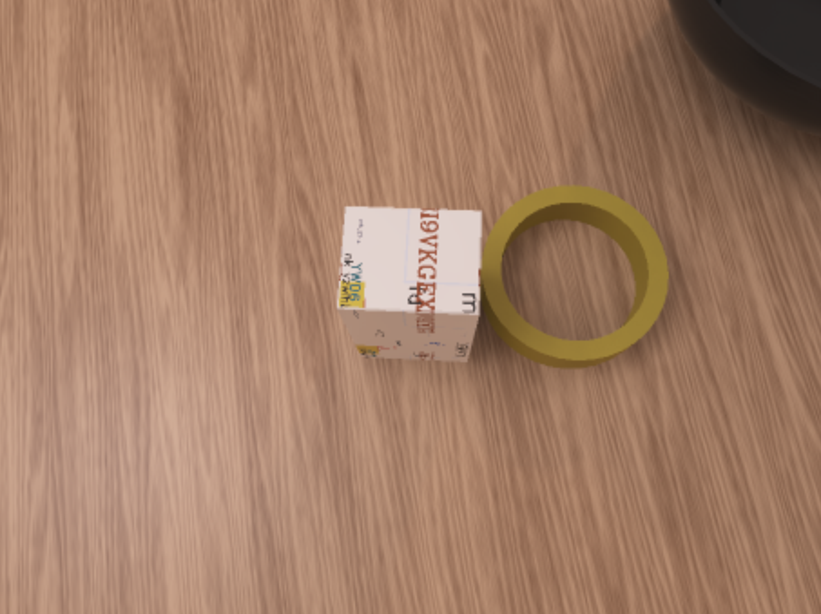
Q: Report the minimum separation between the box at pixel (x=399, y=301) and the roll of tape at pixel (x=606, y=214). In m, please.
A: 0.005 meters
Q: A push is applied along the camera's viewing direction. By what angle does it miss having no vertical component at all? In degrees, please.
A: 74°
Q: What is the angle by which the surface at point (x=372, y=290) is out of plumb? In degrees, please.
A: 90°
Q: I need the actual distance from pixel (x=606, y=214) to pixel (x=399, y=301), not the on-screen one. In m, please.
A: 0.152 meters
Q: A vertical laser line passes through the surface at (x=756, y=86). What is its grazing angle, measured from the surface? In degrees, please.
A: 12°
